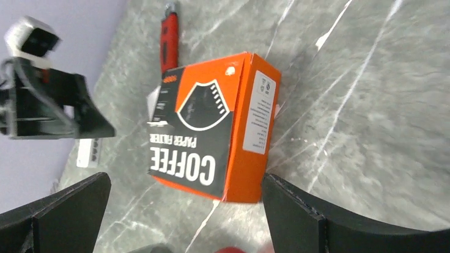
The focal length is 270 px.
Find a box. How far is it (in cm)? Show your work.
Position in the image: (211, 122)
Edge pixels: (198, 194), (221, 58)
Span in the image = sqrt((221 - 198)^2 + (194 - 58)^2) = 138 px
Physical span: about 13.3 cm
Distance from the camera = focal length * physical span / span in the image = 270 * 13.3 / 138 = 26.0 cm
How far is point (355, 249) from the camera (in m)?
0.063
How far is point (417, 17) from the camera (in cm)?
19.0
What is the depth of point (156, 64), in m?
0.456
